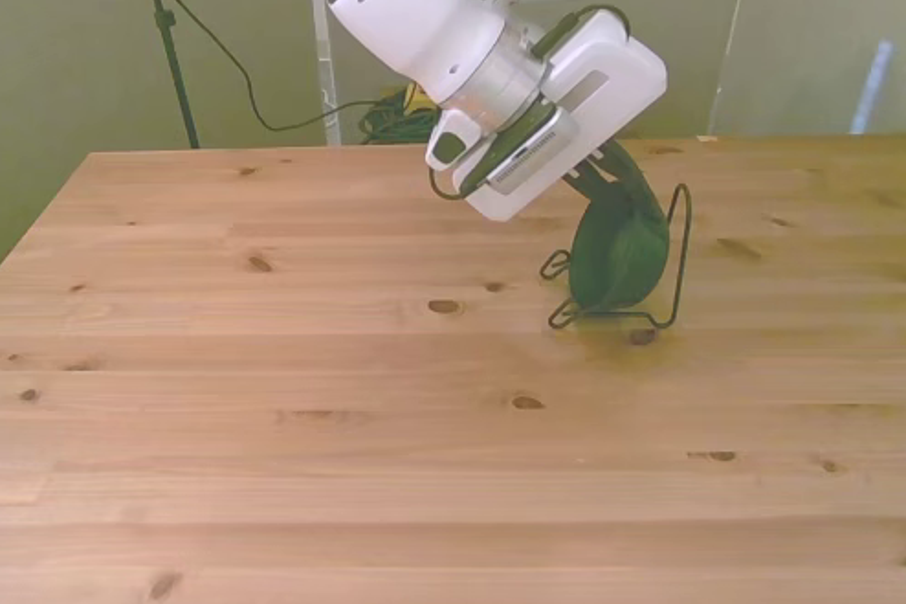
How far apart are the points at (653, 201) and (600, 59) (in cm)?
14.8
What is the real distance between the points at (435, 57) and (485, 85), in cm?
4.3
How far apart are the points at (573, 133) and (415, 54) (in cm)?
14.6
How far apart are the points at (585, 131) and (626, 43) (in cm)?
7.7
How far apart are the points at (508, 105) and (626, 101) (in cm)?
9.2
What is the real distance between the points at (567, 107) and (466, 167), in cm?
9.8
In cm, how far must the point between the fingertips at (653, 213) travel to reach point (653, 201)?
2.0
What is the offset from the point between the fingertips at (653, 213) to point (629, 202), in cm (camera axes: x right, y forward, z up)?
-2.5, -1.2, 1.0
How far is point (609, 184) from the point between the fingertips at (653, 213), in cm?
5.2
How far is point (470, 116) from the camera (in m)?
0.571
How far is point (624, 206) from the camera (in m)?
0.628
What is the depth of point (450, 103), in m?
0.570
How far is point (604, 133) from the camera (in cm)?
58.3
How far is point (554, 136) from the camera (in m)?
0.593
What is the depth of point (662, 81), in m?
0.549
